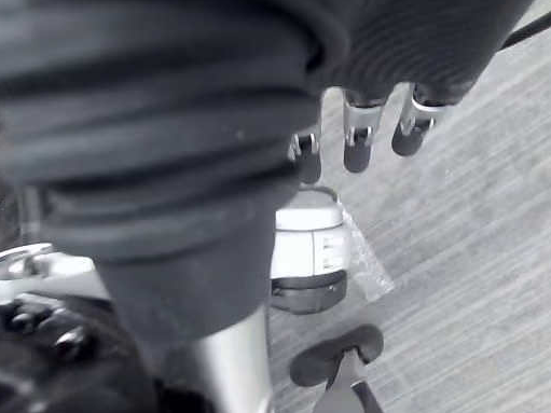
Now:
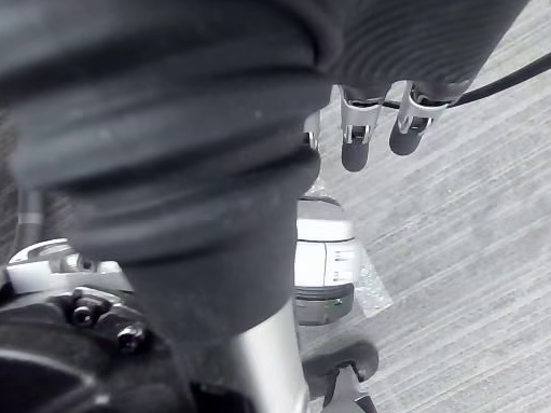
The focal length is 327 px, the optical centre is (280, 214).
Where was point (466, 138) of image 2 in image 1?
[462, 115]
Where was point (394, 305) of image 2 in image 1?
[396, 288]
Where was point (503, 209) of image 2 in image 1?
[503, 186]
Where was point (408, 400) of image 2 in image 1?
[414, 378]
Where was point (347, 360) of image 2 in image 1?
[352, 344]
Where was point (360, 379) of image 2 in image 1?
[366, 361]
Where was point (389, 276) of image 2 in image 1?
[390, 260]
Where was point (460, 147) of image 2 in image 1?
[457, 125]
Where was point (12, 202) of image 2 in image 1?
[13, 212]
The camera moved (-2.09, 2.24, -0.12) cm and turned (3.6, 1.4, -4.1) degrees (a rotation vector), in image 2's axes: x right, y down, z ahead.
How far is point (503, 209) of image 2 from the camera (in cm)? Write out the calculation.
In image 1: (503, 186)
Lens distortion: small
Corrected for the turn = (503, 186) rotated by (-3.6, -1.4, 4.1) degrees = (492, 222)
Shift in y = 222 - 209 = 13 px
Pixels from centre = 222 - 214 = 8 px
Depth = (focal length · move down - pixels from centre · move ahead) / shift = (327 · 2.24 - 8 · (-0.12)) / 13 = (732.48 - (-0.96)) / 13 = 733.44 / 13 = 56.4 cm
